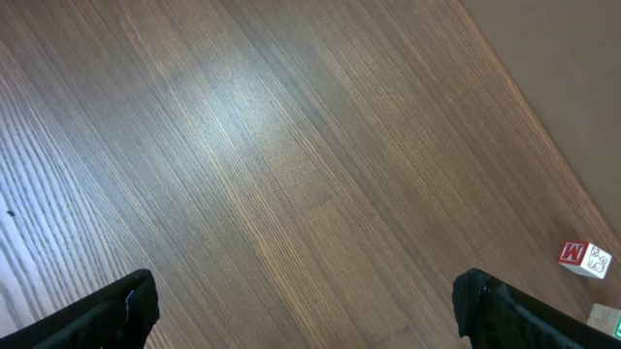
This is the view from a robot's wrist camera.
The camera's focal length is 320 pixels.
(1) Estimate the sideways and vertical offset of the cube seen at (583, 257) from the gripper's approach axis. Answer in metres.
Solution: 0.31 to the right / 0.16 down
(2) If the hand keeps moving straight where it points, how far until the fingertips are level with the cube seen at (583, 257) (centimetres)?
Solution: 20
